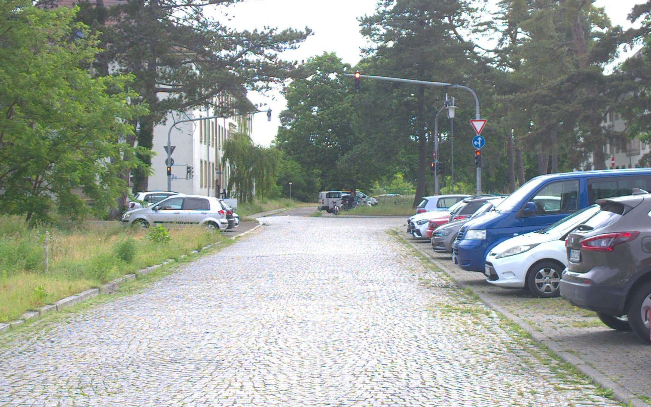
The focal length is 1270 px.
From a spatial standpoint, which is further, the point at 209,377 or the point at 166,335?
the point at 166,335

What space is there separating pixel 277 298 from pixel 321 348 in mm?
6388

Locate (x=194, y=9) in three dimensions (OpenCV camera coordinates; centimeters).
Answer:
(-693, -1020, 6747)

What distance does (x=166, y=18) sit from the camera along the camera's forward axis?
65.9m

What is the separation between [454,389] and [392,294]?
32.4ft

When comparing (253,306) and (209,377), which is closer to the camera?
(209,377)

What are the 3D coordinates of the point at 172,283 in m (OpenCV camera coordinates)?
(-2.78, 1.45, 23.16)

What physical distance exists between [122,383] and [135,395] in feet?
2.21

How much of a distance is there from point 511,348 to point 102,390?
504cm

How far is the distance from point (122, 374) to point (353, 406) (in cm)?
266

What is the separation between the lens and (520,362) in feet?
40.8

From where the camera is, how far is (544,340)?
558 inches

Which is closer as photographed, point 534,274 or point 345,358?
point 345,358

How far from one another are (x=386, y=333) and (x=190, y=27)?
52.2 meters

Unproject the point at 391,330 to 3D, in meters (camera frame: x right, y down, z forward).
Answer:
(0.75, 1.43, 14.44)

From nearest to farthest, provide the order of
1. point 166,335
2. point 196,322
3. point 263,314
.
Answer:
point 166,335 < point 196,322 < point 263,314

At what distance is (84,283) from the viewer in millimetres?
20740

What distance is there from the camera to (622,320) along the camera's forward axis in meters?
14.3

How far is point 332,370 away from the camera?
1124cm

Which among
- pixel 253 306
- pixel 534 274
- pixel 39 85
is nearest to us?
pixel 253 306

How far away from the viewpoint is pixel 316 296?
63.2 ft

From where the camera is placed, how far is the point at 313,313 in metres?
16.3

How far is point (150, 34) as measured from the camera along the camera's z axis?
65960 mm
